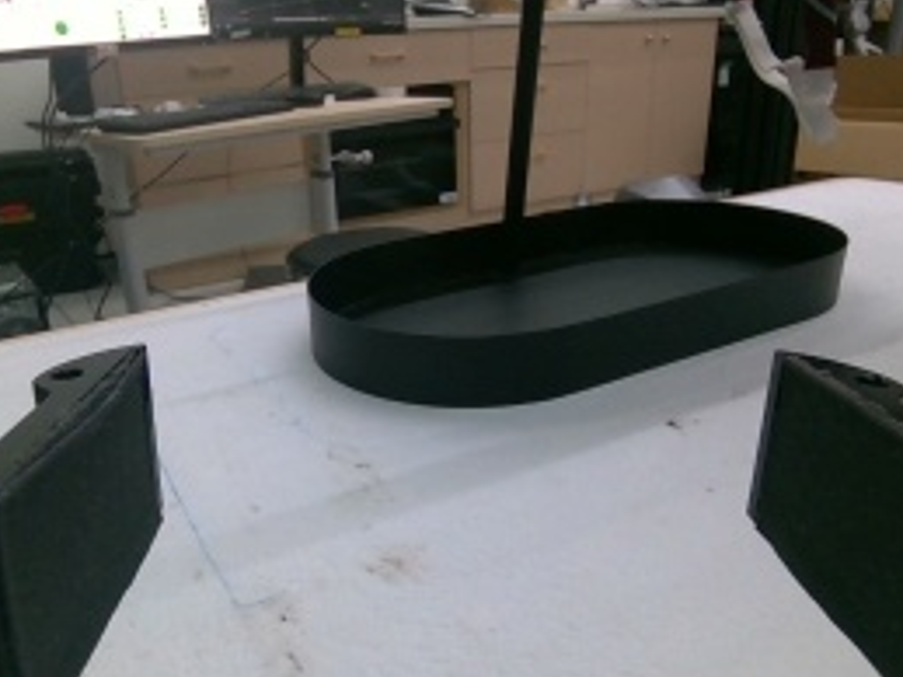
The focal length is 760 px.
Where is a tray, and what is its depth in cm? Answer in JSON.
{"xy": [510, 312], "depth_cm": 42.3}
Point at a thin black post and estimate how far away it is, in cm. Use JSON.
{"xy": [521, 85], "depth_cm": 41.6}
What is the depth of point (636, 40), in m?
2.77
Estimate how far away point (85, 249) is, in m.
2.48
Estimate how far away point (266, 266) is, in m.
2.06
